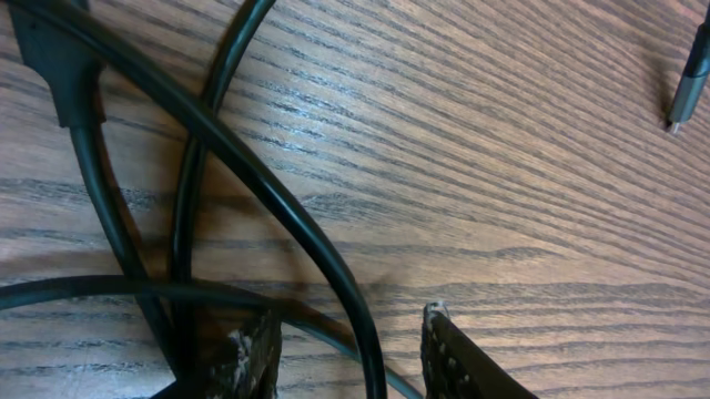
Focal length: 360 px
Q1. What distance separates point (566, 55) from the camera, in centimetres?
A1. 12.2 centimetres

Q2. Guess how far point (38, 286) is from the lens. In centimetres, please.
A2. 7.7 centimetres

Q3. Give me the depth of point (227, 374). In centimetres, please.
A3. 6.0 centimetres

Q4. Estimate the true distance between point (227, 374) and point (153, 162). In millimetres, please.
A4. 51 millimetres

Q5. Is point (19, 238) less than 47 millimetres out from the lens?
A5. nope

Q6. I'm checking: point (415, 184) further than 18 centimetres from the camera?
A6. nope

